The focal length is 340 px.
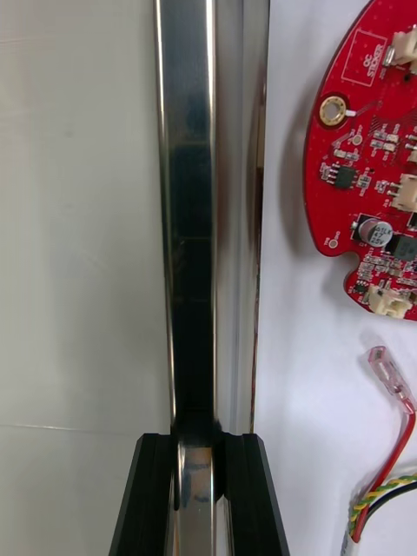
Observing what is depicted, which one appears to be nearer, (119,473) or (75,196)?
(75,196)

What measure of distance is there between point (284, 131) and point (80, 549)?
19.6 centimetres

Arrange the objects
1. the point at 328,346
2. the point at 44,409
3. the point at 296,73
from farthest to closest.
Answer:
the point at 44,409, the point at 328,346, the point at 296,73

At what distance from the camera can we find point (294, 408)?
4.73 inches

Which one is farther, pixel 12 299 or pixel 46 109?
pixel 12 299

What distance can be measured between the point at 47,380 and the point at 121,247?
61 mm

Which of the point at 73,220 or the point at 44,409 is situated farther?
the point at 44,409

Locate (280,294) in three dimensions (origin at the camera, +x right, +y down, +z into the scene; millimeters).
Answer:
(25, 5, 108)

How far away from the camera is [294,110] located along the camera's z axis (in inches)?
3.68

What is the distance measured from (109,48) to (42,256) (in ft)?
0.215

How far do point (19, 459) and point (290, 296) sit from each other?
13.2 cm

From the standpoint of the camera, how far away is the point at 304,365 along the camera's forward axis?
115 mm

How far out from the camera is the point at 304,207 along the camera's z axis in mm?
96

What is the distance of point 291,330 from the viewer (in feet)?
0.364

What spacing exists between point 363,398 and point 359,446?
0.069 feet

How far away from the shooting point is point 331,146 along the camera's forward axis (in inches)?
3.54

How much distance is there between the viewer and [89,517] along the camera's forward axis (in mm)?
150

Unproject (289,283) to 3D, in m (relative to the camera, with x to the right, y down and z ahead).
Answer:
(0.027, 0.002, 0.107)

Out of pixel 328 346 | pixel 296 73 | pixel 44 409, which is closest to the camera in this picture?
pixel 296 73

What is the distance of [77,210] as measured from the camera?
0.107 m

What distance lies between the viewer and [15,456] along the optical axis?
5.65 inches

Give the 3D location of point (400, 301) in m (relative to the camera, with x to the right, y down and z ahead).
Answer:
(0.061, 0.007, 0.103)
